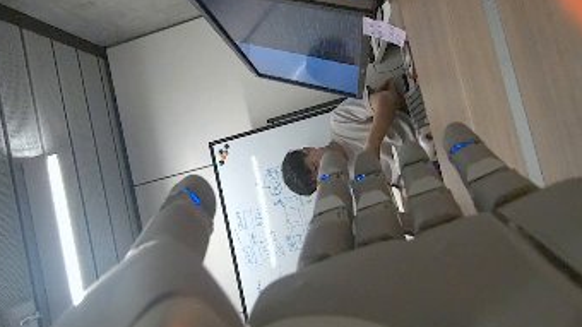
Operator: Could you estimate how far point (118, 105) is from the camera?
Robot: approx. 8.1 ft
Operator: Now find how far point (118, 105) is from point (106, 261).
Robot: approx. 3.1 ft
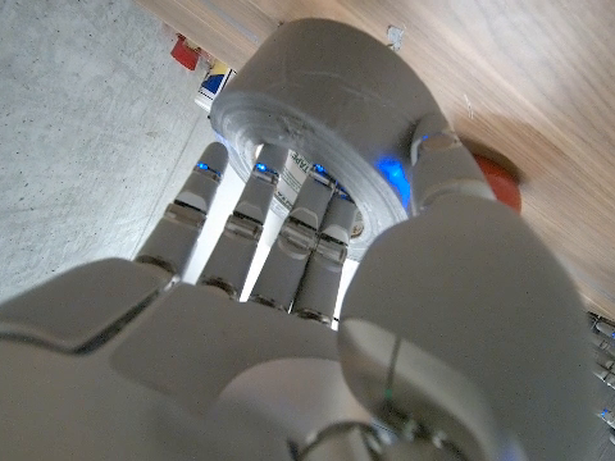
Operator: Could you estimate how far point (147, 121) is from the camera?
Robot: approx. 3.5 ft
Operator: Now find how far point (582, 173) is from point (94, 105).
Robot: approx. 3.2 ft
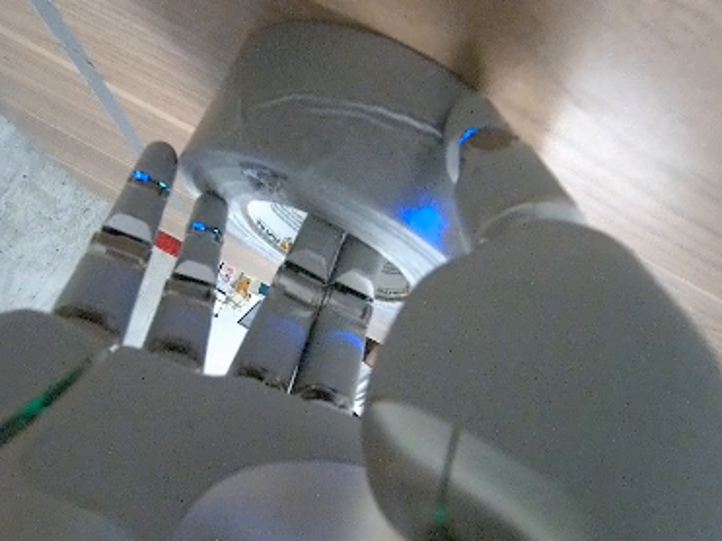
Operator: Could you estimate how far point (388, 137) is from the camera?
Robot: approx. 0.4 ft
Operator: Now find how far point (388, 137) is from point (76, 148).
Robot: approx. 1.6 ft
